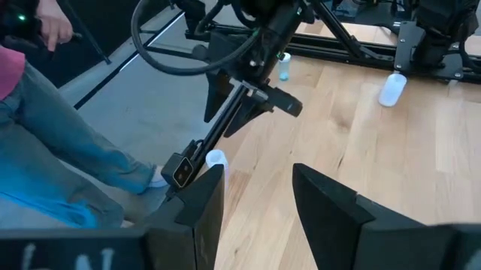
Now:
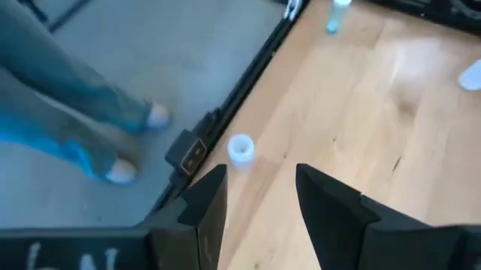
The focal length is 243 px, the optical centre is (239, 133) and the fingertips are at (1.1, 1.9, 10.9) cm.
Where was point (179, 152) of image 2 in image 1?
[172, 167]
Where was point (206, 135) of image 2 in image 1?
[193, 159]
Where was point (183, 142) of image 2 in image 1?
[174, 160]
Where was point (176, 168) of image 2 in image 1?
[170, 180]
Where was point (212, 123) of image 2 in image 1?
[197, 149]
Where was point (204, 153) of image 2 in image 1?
[191, 172]
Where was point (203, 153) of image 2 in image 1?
[190, 171]
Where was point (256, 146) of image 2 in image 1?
[232, 163]
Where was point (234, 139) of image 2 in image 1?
[211, 152]
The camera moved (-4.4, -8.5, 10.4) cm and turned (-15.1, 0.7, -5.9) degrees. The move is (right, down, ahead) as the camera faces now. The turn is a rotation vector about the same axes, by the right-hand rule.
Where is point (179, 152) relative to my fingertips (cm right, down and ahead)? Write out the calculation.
Match in image 1: (172, 167)
Lens distortion: small
Corrected for the turn = (172, 167) rotated by (15.1, -0.7, 5.9) degrees = (169, 95)
Shift in y = 95 - 152 = -57 px
Pixels from centre = 95 - 133 = -38 px
Depth = (focal length · move down - pixels from centre · move ahead) / shift = (243 · (-8.5) - (-38) · 10.4) / (-57) = (-2065.5 - (-395.2)) / (-57) = -1670.3 / (-57) = 29.3 cm
Right of the camera = (x - centre x) · depth / focal length = (179 - 239) · 29.3 / 243 = -7.2 cm
Down from the camera = (y - centre y) · depth / focal length = (152 - 133) · 29.3 / 243 = 2.3 cm
From the fingertips = (right, down, depth) - fingertips = (-7.2, 2.3, 29.3) - (1.1, 1.9, 10.9) = (-8.3, 0.4, 18.4) cm
Between the fingers? no
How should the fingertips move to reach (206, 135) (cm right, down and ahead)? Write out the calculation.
Match in image 1: (193, 159)
Lens distortion: small
Corrected for the turn = (193, 159) rotated by (15.1, -0.7, 5.9) degrees = (190, 90)
Shift in y = 90 - 135 = -45 px
Pixels from centre = 90 - 133 = -43 px
Depth = (focal length · move down - pixels from centre · move ahead) / shift = (243 · (-8.5) - (-43) · 10.4) / (-45) = (-2065.5 - (-447.2)) / (-45) = -1618.3 / (-45) = 36.0 cm
Right of the camera = (x - centre x) · depth / focal length = (206 - 239) · 36.0 / 243 = -4.9 cm
Down from the camera = (y - centre y) · depth / focal length = (135 - 133) · 36.0 / 243 = 0.3 cm
From the fingertips = (right, down, depth) - fingertips = (-4.9, 0.3, 36.0) - (1.1, 1.9, 10.9) = (-6.0, -1.6, 25.1) cm
Between the fingers? no
